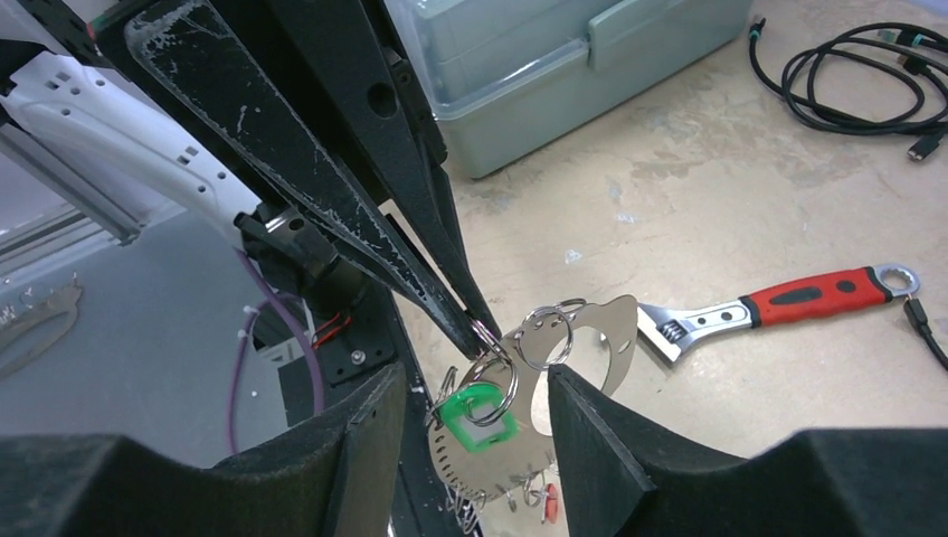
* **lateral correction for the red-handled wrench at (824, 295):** right: 279 mm
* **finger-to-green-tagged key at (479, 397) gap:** 22 mm
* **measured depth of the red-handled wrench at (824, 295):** 390 mm
